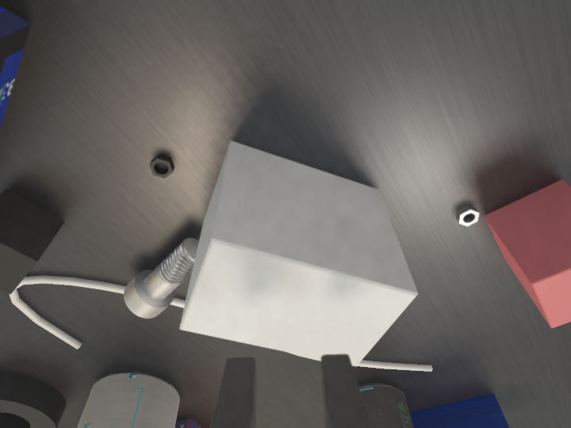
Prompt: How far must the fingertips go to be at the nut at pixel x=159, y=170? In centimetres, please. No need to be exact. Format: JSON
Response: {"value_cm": 11}

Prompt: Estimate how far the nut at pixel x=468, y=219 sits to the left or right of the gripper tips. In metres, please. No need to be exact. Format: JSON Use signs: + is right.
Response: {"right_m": 0.10}

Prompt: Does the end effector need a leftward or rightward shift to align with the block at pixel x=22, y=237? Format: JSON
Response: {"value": "left"}

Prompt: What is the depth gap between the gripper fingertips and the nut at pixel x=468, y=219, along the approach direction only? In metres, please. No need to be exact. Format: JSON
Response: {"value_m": 0.09}

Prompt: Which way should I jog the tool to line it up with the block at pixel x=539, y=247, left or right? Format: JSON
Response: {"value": "right"}

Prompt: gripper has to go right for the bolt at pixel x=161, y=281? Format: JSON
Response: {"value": false}

